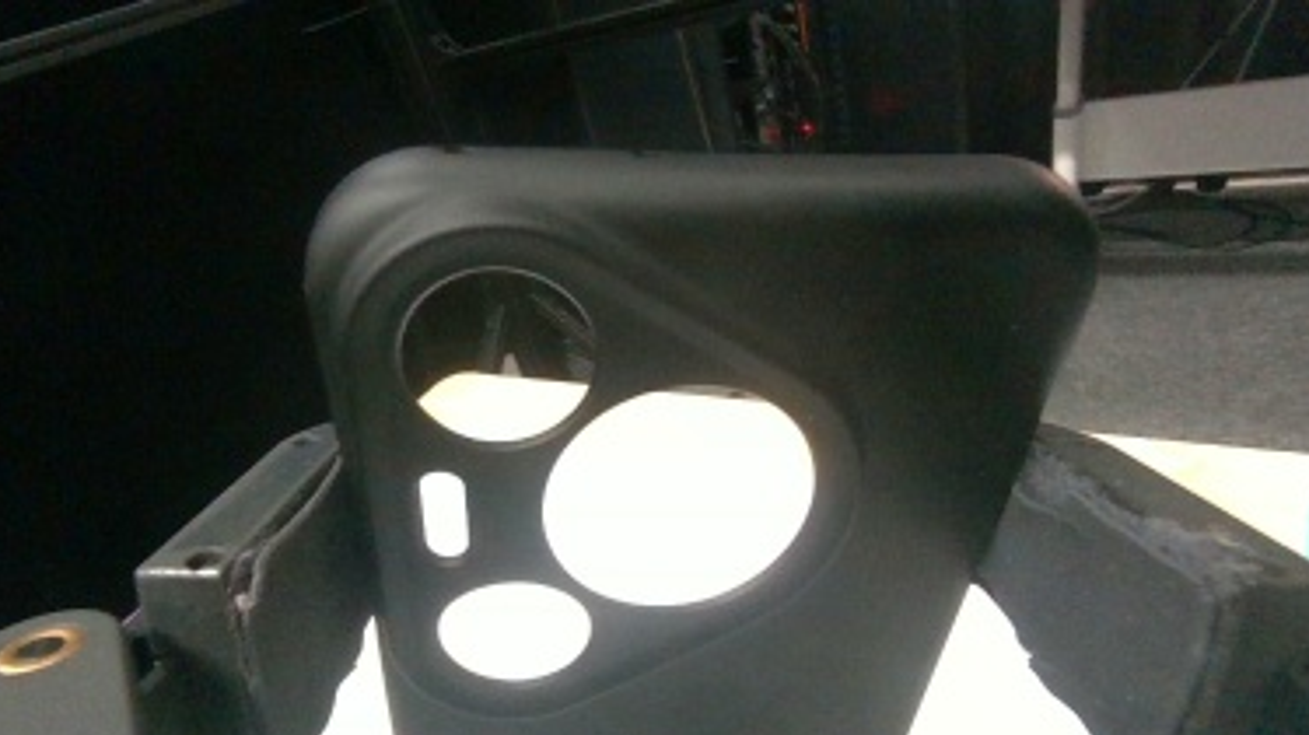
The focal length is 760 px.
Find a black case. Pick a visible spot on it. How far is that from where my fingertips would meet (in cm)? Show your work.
Where the fingertips would meet: pixel (663, 463), depth ≈ 11.2 cm
Black case: pixel (859, 288), depth ≈ 7.3 cm
Forward = object depth - fingertip depth = 7.3 - 11.2 = -3.9 cm
Right of the fingertips ≈ 1.6 cm
Down from the fingertips ≈ -1.9 cm
Straight-line distance = √(forward² + right² + down²) = √((-3.9)² + 1.6² + (-1.9)²) = 4.6 cm
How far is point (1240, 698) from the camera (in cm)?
6.3
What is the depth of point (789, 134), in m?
1.895
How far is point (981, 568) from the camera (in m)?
0.090
